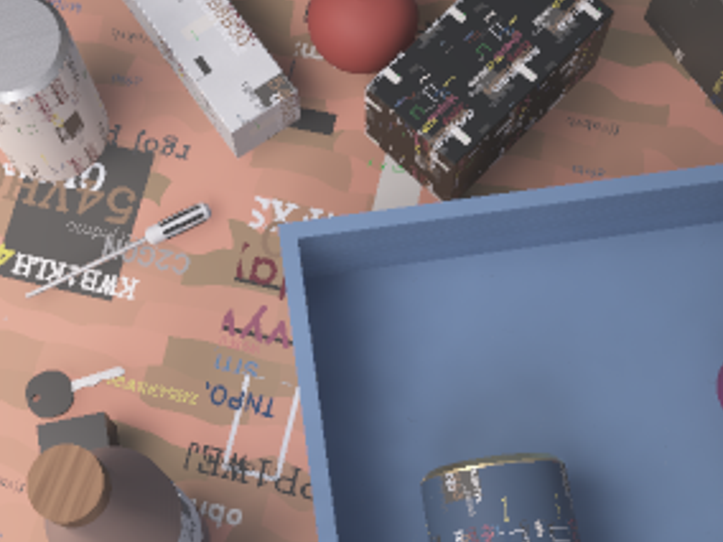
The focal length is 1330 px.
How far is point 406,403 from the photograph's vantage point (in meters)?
0.744

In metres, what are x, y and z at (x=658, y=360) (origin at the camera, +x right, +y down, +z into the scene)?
(0.162, 0.049, 0.751)

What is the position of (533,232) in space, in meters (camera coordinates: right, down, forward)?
(0.094, -0.021, 0.745)

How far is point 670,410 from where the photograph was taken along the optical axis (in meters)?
0.743

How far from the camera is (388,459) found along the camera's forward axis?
735mm

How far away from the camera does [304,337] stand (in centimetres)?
68.1

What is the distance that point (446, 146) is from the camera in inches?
28.27

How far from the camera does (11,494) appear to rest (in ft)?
2.403

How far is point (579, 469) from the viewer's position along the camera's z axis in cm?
73.3

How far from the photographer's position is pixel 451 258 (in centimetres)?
76.9

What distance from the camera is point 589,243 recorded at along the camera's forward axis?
2.530ft
